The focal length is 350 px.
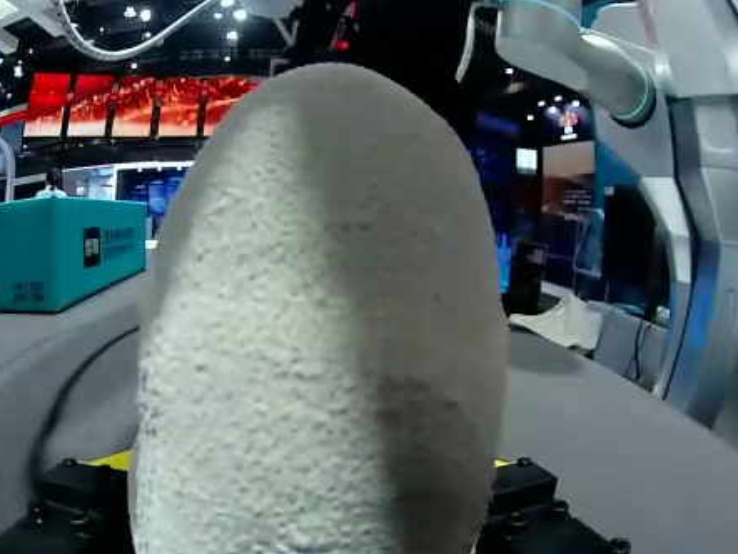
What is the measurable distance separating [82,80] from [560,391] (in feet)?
22.364

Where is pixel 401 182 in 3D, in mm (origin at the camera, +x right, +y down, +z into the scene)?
(6, -16, 59)

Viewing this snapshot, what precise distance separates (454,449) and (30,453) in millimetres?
186

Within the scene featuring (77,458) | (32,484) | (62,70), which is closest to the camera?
(32,484)

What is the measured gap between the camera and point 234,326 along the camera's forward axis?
0.049 m

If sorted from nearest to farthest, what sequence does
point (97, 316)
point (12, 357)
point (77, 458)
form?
point (77, 458), point (12, 357), point (97, 316)

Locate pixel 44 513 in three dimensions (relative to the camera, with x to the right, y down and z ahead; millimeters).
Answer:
(-66, 48, 37)

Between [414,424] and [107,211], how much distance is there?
0.560 metres

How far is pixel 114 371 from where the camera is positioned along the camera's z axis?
0.197 meters

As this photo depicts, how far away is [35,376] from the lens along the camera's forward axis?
0.521ft

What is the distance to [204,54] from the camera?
14.912 feet

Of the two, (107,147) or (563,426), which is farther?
(107,147)

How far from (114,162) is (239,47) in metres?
2.781

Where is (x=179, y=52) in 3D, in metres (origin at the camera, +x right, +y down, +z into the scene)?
(-2.873, -3.867, 4.367)

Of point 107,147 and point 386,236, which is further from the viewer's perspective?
point 107,147

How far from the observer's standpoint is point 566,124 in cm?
426.9

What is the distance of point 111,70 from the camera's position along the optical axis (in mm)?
3933

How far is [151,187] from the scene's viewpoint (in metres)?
4.615

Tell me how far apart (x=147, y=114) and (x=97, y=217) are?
5672 mm

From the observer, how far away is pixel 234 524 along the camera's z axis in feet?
0.134

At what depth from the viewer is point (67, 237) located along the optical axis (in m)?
0.310

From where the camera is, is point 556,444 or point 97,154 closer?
point 556,444

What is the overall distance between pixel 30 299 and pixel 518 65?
70.2 centimetres
